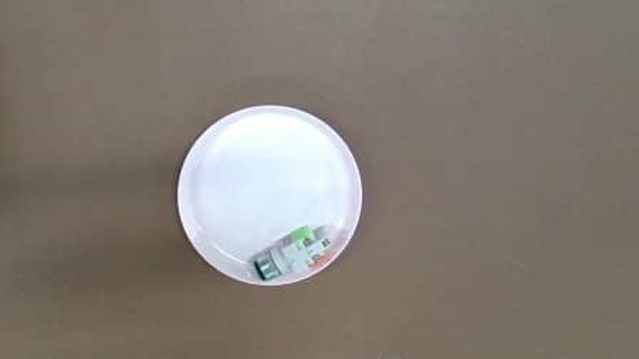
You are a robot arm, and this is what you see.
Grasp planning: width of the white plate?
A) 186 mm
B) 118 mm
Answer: A
